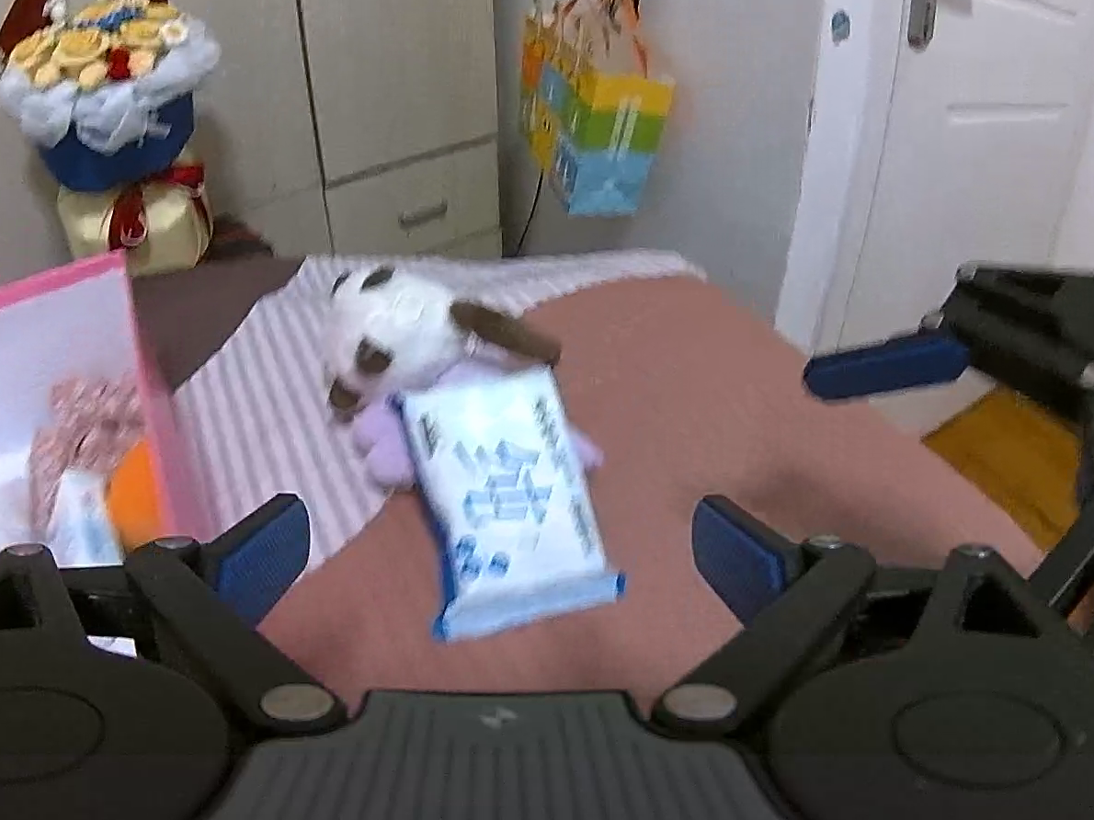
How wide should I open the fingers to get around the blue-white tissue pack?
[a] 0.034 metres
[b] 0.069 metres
b
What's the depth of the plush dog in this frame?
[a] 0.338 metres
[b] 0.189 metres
a
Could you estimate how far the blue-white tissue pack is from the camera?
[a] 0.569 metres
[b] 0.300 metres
b
